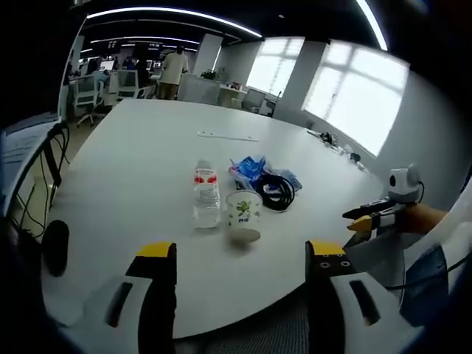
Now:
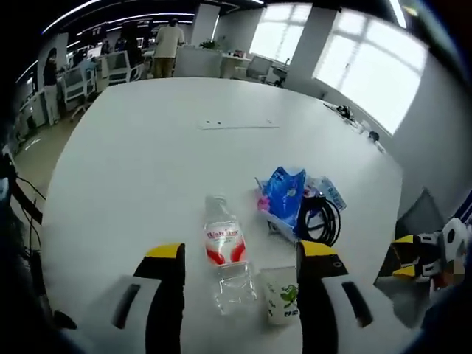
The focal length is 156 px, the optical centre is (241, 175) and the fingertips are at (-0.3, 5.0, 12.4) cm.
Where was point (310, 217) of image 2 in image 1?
[269, 188]
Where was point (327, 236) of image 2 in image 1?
[285, 201]
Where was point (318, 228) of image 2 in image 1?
[276, 198]
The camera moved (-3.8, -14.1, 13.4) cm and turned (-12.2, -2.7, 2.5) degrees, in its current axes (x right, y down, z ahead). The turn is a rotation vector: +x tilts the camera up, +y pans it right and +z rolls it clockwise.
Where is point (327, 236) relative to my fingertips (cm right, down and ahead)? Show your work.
In image 1: (285, 201)
Lens distortion: too large to triangulate
Estimated depth ≈ 25.9 cm
Right of the camera ≈ 17.3 cm
Down from the camera ≈ 12.1 cm
From the fingertips = (right, down, depth) - fingertips = (17.3, 12.1, 25.9) - (-0.3, 5.0, 12.4) = (17.6, 7.1, 13.5) cm
Is that point where the fingertips would close? no
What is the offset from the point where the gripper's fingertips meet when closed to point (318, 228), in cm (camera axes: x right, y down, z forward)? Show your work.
In image 1: (276, 198)
Lens distortion: too large to triangulate
Estimated depth ≈ 27.7 cm
Right of the camera ≈ 15.7 cm
Down from the camera ≈ 10.8 cm
From the fingertips = (right, down, depth) - fingertips = (15.7, 10.8, 27.7) - (-0.3, 5.0, 12.4) = (16.0, 5.8, 15.3) cm
Is that point where the fingertips would close? no
